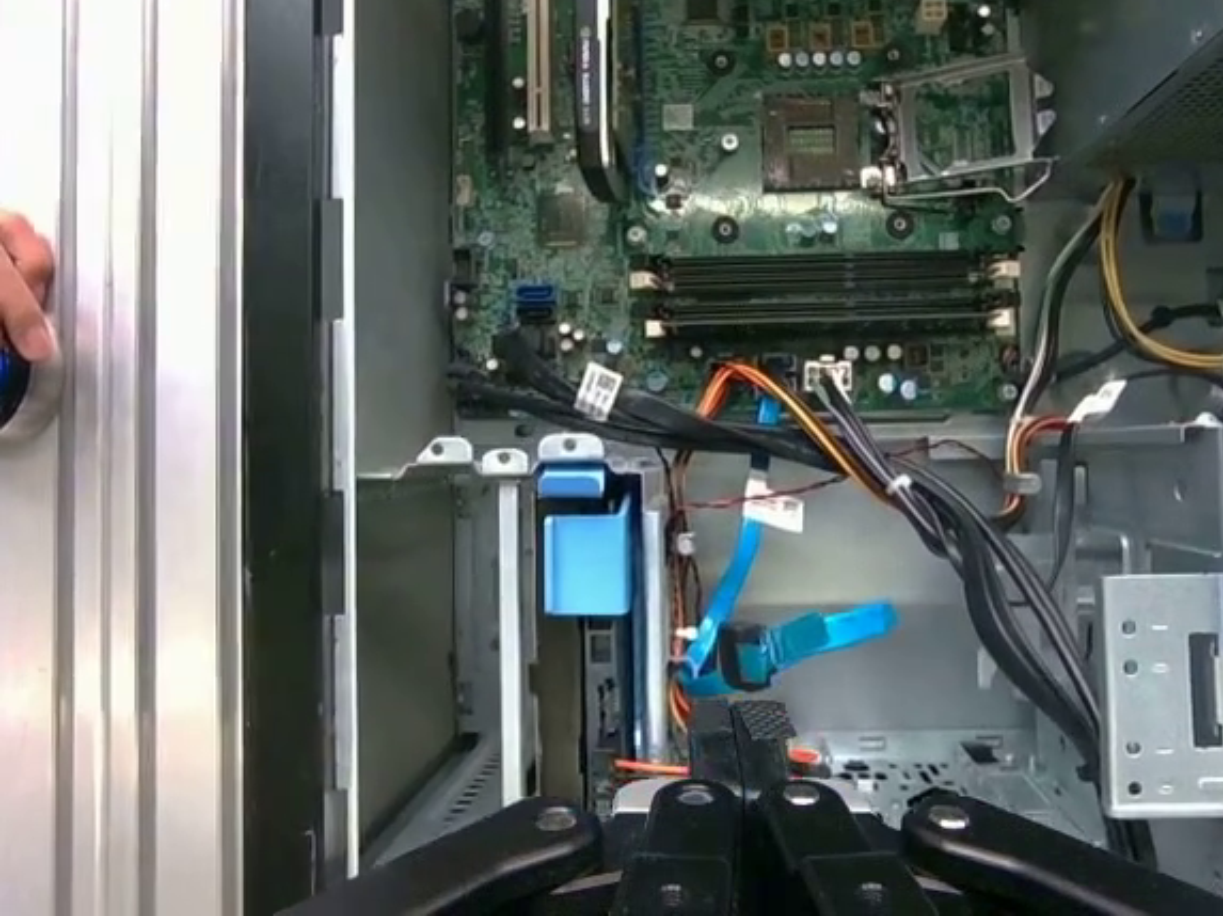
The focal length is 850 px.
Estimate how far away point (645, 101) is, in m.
0.371
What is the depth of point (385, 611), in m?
0.295
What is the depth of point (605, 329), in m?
0.368
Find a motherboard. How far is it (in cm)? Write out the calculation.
Pixel: (748, 105)
Edges: (455, 146), (1027, 154)
Span in pixels = √((1027 − 455)² + (154 − 146)²) = 572 px
True span ≈ 24.3 cm
Depth = focal length × true span ÷ span in pixels = 850 × 24.3 ÷ 572 = 36.1 cm
